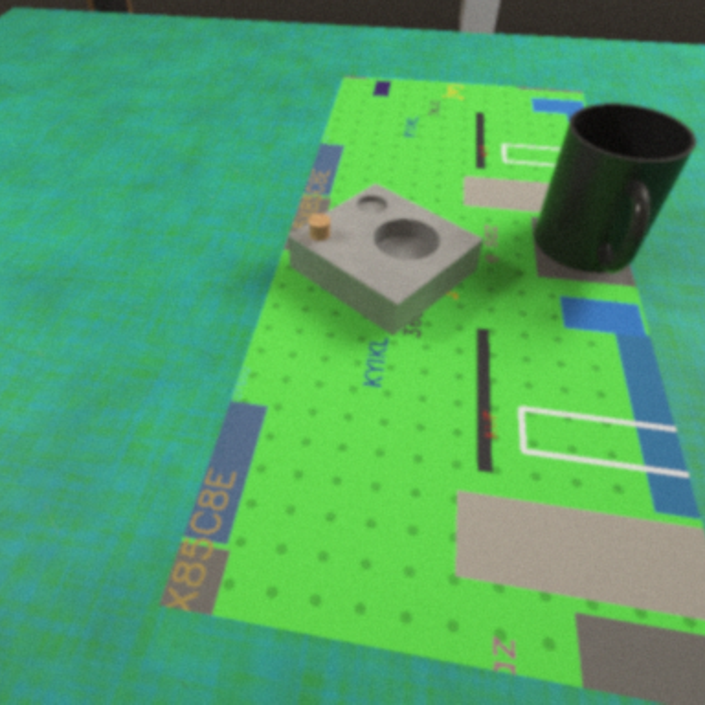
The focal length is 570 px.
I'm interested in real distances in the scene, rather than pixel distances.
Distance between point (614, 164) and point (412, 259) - 14.0 cm
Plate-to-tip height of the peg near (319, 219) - 1.3 cm
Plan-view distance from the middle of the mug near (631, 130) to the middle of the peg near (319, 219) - 21.0 cm
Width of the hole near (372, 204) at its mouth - 2.4 cm
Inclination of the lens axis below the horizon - 49 degrees
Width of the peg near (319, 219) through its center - 1.5 cm
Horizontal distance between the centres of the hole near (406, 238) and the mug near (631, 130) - 15.0 cm
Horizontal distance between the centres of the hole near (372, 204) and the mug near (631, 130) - 16.8 cm
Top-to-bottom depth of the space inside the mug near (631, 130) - 8.8 cm
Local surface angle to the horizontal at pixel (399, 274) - 0 degrees
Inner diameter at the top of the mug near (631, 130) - 7.4 cm
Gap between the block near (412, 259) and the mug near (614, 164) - 5.9 cm
